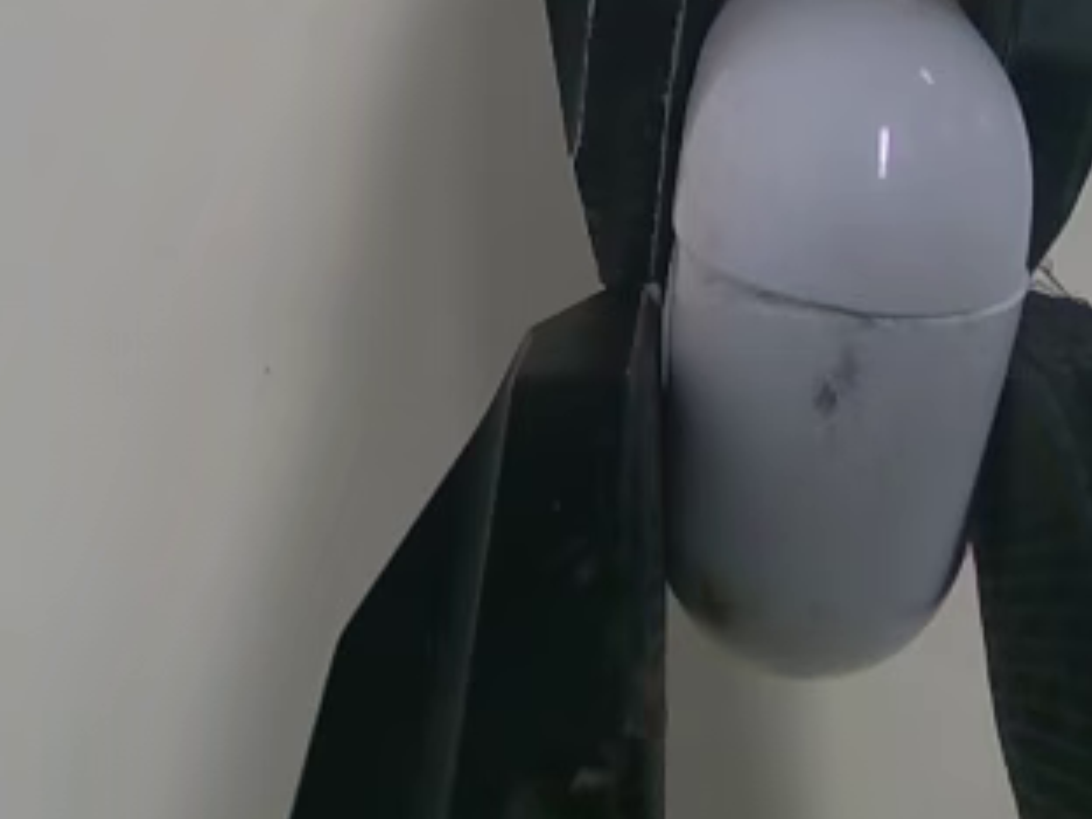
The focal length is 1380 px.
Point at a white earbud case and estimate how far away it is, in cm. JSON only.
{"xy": [841, 316], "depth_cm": 7.2}
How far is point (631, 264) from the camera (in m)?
0.09
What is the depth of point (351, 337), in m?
0.20
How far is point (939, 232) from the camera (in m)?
0.07
